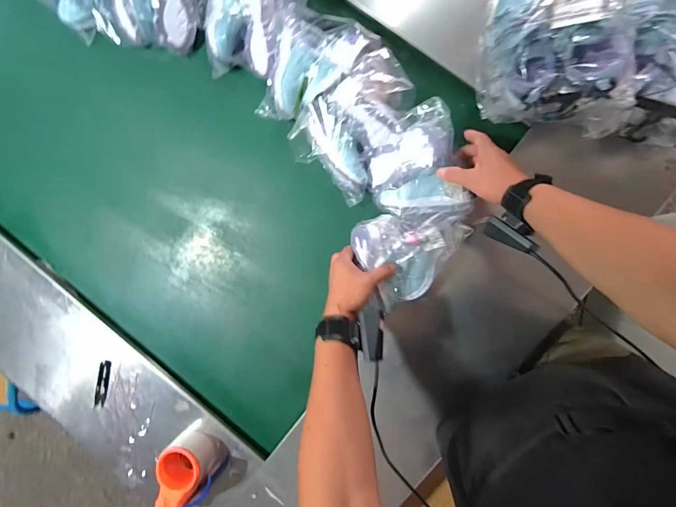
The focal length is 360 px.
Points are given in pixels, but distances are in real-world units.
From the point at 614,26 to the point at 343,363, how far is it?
1.726ft

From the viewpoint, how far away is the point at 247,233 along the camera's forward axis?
0.729 metres

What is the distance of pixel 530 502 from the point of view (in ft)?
1.018

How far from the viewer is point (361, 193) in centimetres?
65.1

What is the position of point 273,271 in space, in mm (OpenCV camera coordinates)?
(-136, 38, 758)

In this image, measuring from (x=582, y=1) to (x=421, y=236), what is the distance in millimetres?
354

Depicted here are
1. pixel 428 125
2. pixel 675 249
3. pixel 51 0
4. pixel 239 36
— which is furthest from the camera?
pixel 51 0

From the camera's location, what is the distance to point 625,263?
1.148 feet

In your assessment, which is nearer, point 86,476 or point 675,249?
point 675,249

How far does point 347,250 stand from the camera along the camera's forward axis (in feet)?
1.965

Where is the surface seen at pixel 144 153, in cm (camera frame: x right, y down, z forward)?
(-43.4, -22.3, 79.5)

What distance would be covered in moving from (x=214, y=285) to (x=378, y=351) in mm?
403

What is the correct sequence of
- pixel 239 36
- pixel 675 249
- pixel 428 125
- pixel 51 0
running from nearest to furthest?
pixel 675 249
pixel 428 125
pixel 239 36
pixel 51 0

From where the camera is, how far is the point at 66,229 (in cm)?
79.3

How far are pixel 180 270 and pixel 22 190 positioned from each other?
43.4cm

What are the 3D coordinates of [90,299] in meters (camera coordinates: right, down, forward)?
(-0.542, 0.100, 0.775)

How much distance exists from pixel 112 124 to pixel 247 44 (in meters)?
0.398

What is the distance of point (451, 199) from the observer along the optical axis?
588 mm

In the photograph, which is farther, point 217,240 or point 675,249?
point 217,240

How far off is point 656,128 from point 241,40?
67.5 centimetres

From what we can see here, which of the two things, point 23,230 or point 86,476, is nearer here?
point 23,230

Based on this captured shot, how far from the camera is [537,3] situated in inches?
18.83

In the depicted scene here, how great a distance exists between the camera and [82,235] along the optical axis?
2.605 feet
